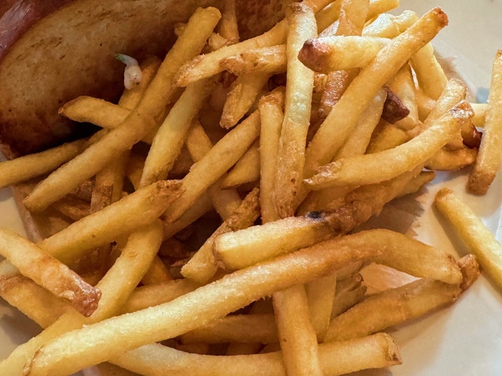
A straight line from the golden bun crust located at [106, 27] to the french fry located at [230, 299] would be 13 centimeters long.
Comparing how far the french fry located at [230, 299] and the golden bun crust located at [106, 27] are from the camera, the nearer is the french fry.
